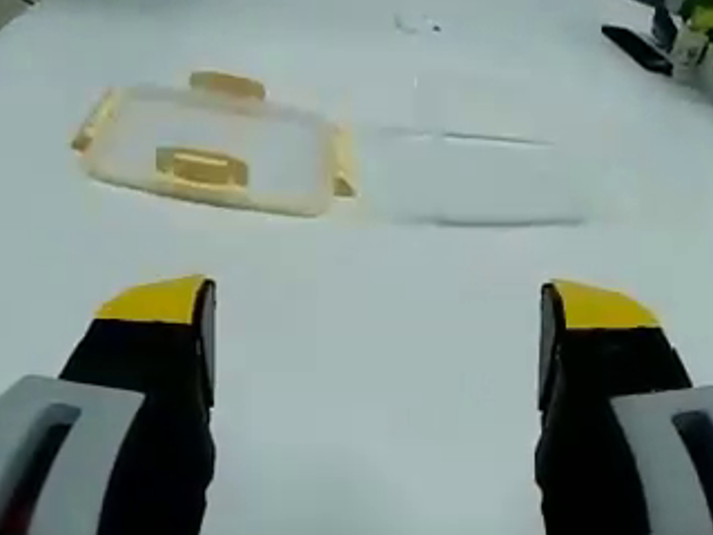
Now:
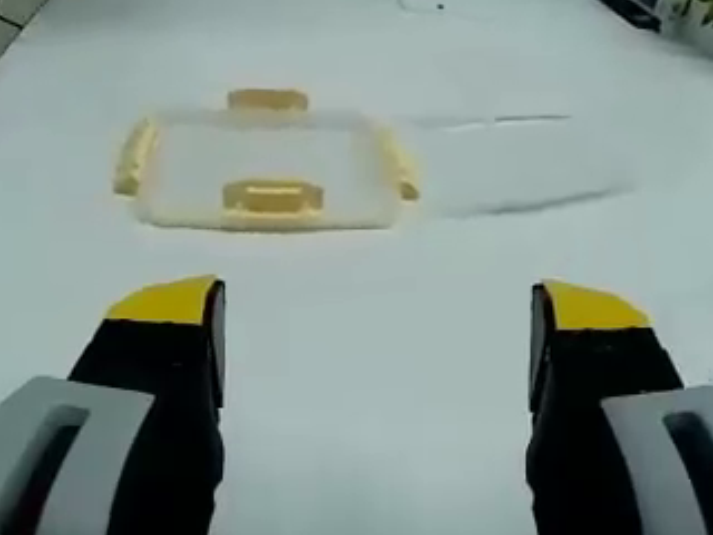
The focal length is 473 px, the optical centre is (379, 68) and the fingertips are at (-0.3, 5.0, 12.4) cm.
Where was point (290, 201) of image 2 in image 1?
[216, 173]
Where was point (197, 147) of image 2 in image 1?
[153, 120]
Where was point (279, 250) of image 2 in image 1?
[210, 221]
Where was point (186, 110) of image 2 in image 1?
[150, 87]
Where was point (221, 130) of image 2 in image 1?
[178, 108]
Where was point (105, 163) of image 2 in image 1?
[70, 123]
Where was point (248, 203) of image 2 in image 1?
[178, 170]
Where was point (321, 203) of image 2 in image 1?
[247, 181]
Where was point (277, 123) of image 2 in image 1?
[231, 108]
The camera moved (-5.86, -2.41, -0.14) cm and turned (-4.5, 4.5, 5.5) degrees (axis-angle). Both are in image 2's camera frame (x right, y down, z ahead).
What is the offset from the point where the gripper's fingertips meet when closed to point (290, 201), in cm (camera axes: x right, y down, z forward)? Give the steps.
In image 1: (216, 173)
Lens distortion: small
Without the rotation = (216, 173) rotated by (4.5, -4.5, -5.5) degrees = (186, 154)
Parallax in x = 186 - 290 = -104 px
Pixels from centre = 186 - 379 = -193 px
Depth = (focal length * move right - pixels from centre * move ahead) / parallax = (473 * (-5.86) - (-193) * (-0.14)) / (-104) = (-2771.78 - 27.02) / (-104) = -2798.8 / (-104) = 26.9 cm
Right of the camera ~ -5.3 cm
Down from the camera ~ 7.9 cm
From the fingertips = (right, down, depth) - fingertips = (-5.3, 7.9, 26.9) - (-0.3, 5.0, 12.4) = (-5.0, 2.9, 14.5) cm
Would the fingertips close on that exact spot? no
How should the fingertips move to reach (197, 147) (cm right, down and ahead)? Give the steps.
In image 1: (153, 120)
Lens distortion: too large to triangulate
Depth ~ 31.3 cm
Right of the camera ~ -12.8 cm
Down from the camera ~ 5.6 cm
From the fingertips = (right, down, depth) - fingertips = (-12.8, 5.6, 31.3) - (-0.3, 5.0, 12.4) = (-12.5, 0.6, 18.9) cm
Would the fingertips close on that exact spot? no
